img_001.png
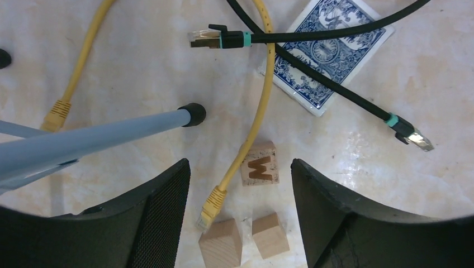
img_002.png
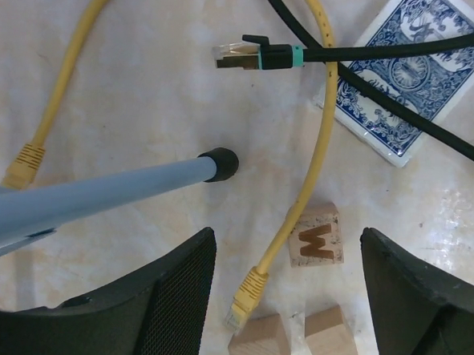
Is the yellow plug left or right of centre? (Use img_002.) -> Left.
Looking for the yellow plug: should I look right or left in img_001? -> Left.
